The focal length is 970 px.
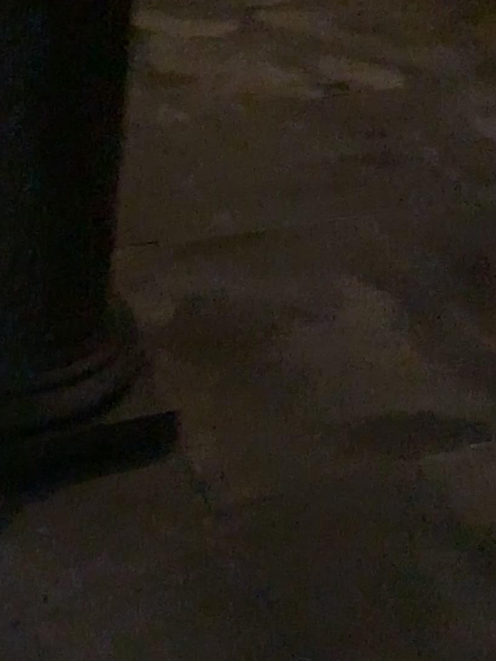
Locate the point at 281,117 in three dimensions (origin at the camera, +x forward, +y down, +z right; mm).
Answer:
(3635, -804, 129)

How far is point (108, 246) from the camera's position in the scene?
208 centimetres

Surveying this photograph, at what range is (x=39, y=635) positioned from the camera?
1694 mm

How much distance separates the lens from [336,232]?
117 inches

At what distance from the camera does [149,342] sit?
94.1 inches

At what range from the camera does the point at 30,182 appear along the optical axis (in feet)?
5.52

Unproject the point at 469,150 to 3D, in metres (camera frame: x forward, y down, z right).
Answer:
(3.65, -0.68, 0.84)

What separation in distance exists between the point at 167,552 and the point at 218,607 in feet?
0.50

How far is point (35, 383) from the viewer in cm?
191

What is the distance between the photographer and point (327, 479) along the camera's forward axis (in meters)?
2.11

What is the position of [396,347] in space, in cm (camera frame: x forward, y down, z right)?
(254, 4, 38)

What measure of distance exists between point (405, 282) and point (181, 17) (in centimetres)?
225

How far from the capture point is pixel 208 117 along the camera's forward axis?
3536 mm

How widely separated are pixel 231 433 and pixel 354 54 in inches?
106

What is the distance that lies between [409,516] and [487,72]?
114 inches

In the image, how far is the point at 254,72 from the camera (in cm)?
398
